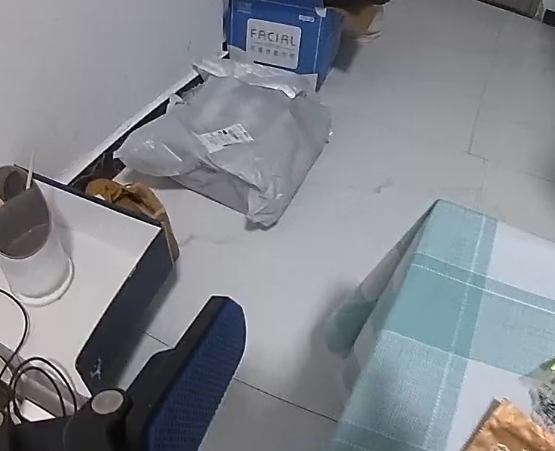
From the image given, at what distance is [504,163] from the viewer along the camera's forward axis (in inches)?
42.95

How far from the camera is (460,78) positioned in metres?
1.396

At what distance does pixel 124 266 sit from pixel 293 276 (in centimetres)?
30.8

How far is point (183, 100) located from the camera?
3.496ft

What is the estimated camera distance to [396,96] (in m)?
1.287

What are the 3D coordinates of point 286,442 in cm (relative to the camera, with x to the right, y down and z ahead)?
(-0.3, 32.0, 64.0)

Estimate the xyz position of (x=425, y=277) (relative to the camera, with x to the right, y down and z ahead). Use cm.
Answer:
(10.5, 3.8, 32.2)

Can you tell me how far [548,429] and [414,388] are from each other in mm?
91

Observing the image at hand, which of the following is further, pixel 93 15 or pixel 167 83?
pixel 167 83

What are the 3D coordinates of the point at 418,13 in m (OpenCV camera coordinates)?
(0.572, -0.917, 1.783)

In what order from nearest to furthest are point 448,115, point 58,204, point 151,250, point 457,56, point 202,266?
point 151,250
point 58,204
point 202,266
point 448,115
point 457,56

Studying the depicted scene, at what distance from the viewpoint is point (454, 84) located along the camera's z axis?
1355mm

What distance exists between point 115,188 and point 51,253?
0.281 metres

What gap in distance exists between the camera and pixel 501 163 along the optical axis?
1090 mm

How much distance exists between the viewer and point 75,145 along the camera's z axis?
87.6cm

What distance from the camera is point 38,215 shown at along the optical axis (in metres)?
0.597

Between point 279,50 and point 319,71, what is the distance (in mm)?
126

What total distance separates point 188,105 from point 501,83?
3.495 ft

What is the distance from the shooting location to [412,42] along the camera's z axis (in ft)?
5.112

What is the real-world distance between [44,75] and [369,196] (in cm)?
71.1

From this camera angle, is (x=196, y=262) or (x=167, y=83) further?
(x=167, y=83)

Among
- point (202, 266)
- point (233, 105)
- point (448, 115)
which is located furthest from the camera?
point (448, 115)
